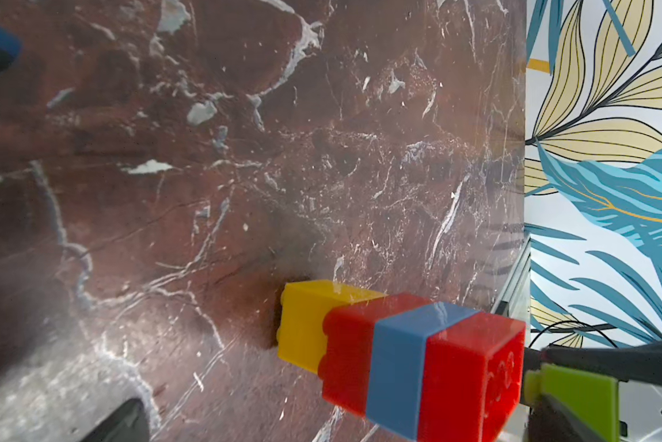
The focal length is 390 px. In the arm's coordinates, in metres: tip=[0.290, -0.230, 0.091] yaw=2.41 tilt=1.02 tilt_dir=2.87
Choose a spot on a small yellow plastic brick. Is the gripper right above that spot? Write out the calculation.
Small yellow plastic brick: pixel (311, 298)
Where the gripper would land: (163, 335)
Error right in the picture: about 0.057 m
Error up in the picture: about 0.001 m
Picture right, in the arm's axes = (cos(yaw), sin(yaw)) = (cos(2.41), sin(2.41)) = (-0.744, 0.668)
Picture up, in the arm's axes = (-sin(yaw), cos(yaw)) = (-0.668, -0.744)
Move = error right * picture right + error up * picture up = 0.057 * (-0.744, 0.668) + 0.001 * (-0.668, -0.744) = (-0.043, 0.037) m
New position = tip + move = (0.290, -0.230) + (-0.043, 0.037) = (0.247, -0.193) m
Length of the move = sqrt((-0.043)^2 + 0.037^2) = 0.057 m
Lined up (within 0.02 m)? 0.057 >= 0.02, so no
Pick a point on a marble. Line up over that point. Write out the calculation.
Marble: pixel (249, 120)
Where the gripper would land: (163, 335)
Error right in the picture: about 0.040 m
Error up in the picture: about 0.074 m
Picture right, in the arm's axes = (cos(yaw), sin(yaw)) = (cos(2.41), sin(2.41)) = (-0.744, 0.668)
Picture up, in the arm's axes = (-sin(yaw), cos(yaw)) = (-0.668, -0.744)
Move = error right * picture right + error up * picture up = 0.040 * (-0.744, 0.668) + 0.074 * (-0.668, -0.744) = (-0.079, -0.028) m
New position = tip + move = (0.290, -0.230) + (-0.079, -0.028) = (0.211, -0.258) m
Length of the move = sqrt((-0.079)^2 + (-0.028)^2) = 0.084 m
Lined up before moving (within 0.02 m)? 0.084 >= 0.02, so no
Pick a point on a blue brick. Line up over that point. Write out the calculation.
Blue brick: pixel (403, 332)
Where the gripper would land: (163, 335)
Error right in the picture: about 0.041 m
Error up in the picture: about 0.004 m
Picture right, in the arm's axes = (cos(yaw), sin(yaw)) = (cos(2.41), sin(2.41)) = (-0.744, 0.668)
Picture up, in the arm's axes = (-sin(yaw), cos(yaw)) = (-0.668, -0.744)
Move = error right * picture right + error up * picture up = 0.041 * (-0.744, 0.668) + 0.004 * (-0.668, -0.744) = (-0.033, 0.024) m
New position = tip + move = (0.290, -0.230) + (-0.033, 0.024) = (0.257, -0.206) m
Length of the move = sqrt((-0.033)^2 + 0.024^2) = 0.041 m
Lined up before moving (within 0.02 m)? 0.041 >= 0.02, so no
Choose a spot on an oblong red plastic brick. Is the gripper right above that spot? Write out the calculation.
Oblong red plastic brick: pixel (475, 354)
Where the gripper would land: (163, 335)
Error right in the picture: about 0.040 m
Error up in the picture: about 0.004 m
Picture right, in the arm's axes = (cos(yaw), sin(yaw)) = (cos(2.41), sin(2.41)) = (-0.744, 0.668)
Picture up, in the arm's axes = (-sin(yaw), cos(yaw)) = (-0.668, -0.744)
Move = error right * picture right + error up * picture up = 0.040 * (-0.744, 0.668) + 0.004 * (-0.668, -0.744) = (-0.032, 0.024) m
New position = tip + move = (0.290, -0.230) + (-0.032, 0.024) = (0.258, -0.206) m
Length of the move = sqrt((-0.032)^2 + 0.024^2) = 0.040 m
Lined up (within 0.02 m)? 0.040 >= 0.02, so no
